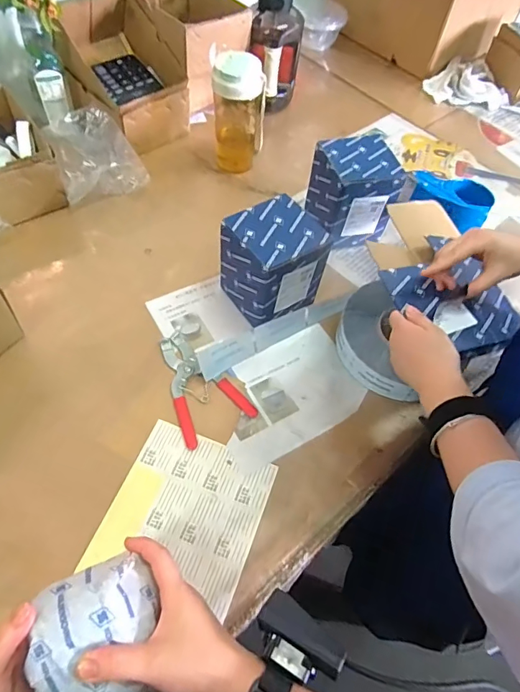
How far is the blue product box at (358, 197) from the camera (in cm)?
72.0
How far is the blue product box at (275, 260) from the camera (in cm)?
62.8
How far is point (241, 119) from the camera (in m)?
0.74
